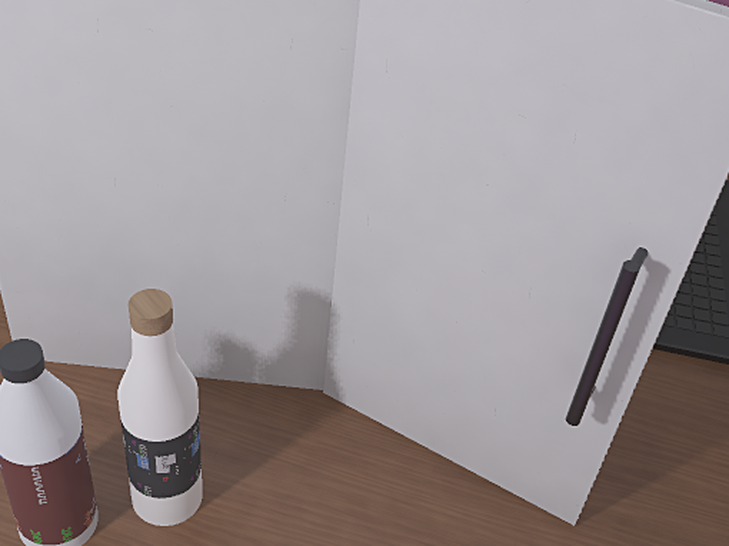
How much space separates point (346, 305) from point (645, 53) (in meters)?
0.350

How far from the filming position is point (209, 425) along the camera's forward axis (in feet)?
2.834

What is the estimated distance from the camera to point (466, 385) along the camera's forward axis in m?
0.789

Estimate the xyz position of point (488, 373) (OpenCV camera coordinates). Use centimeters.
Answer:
(10.0, 8.1, 76.8)

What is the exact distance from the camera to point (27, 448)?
0.658 meters

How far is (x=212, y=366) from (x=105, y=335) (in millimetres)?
104

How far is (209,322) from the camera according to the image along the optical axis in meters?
0.853

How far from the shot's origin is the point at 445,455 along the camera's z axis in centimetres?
85.7

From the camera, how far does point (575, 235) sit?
64.7cm

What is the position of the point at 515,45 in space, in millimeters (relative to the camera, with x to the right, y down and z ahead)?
(93, -141, 590)

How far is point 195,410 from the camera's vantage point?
0.716 m

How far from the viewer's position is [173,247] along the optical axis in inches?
31.28

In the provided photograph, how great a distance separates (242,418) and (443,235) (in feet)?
0.947
